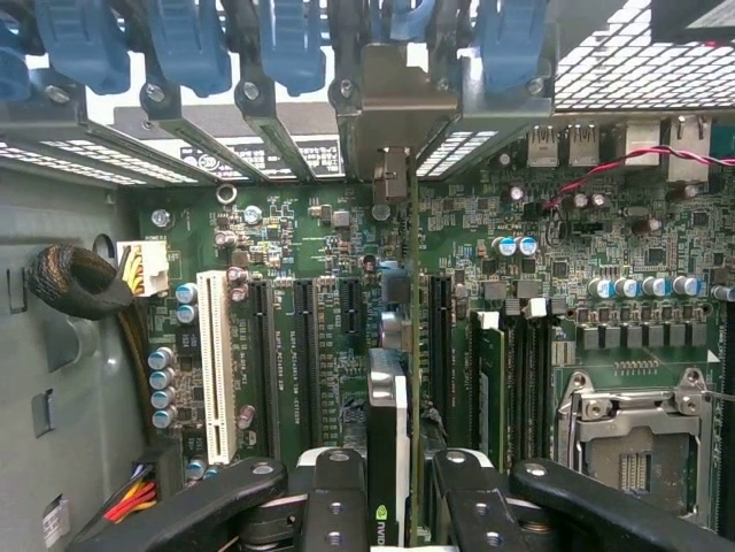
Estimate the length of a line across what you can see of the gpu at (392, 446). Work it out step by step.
True size: about 1.2 cm
Endpoints: (368, 446), (409, 446)
Size in the image = 409 - 368 = 41 px
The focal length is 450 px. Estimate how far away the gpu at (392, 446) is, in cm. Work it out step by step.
Depth = focal length * true size / size in the image = 450 * 1.2 / 41 = 13.2 cm
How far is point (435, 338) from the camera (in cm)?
20.9
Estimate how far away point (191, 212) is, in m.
0.204
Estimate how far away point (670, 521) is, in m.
0.079
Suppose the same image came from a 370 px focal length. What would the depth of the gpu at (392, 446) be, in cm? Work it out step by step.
Depth = focal length * true size / size in the image = 370 * 1.2 / 41 = 10.8 cm
